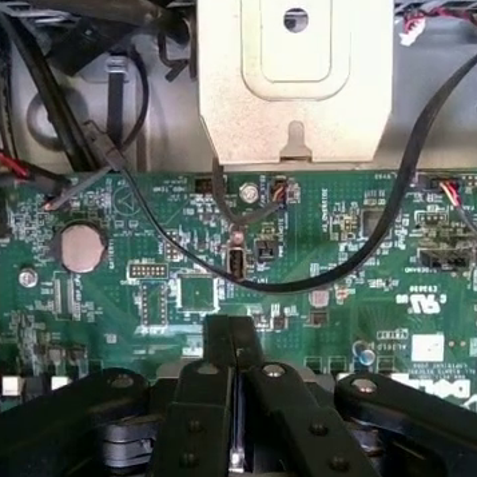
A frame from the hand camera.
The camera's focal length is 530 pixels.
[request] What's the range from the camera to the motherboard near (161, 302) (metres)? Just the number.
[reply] 0.225
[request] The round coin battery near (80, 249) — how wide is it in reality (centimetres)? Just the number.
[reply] 2.1
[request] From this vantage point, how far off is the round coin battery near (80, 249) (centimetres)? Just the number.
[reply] 21.9
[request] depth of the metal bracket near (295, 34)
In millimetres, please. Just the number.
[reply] 131
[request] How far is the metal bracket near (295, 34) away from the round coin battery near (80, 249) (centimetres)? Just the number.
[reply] 13.0
